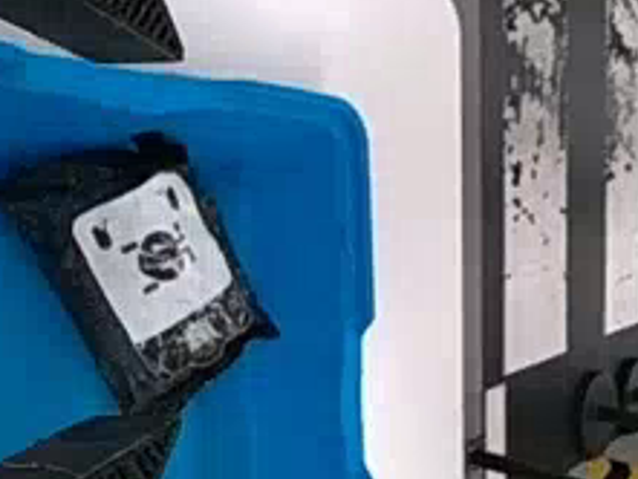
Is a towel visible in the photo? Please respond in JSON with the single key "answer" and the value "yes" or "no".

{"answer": "no"}

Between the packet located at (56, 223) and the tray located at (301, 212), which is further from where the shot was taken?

The tray

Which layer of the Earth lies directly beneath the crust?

The mantle lies directly beneath the Earth's crust.

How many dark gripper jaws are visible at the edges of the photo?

Two gripper jaws

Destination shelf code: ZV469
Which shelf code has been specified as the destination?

The specified destination shelf code is ZV469.

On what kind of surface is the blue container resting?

The blue container is resting on a white surface.

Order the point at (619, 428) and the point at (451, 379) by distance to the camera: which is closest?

The point at (451, 379)

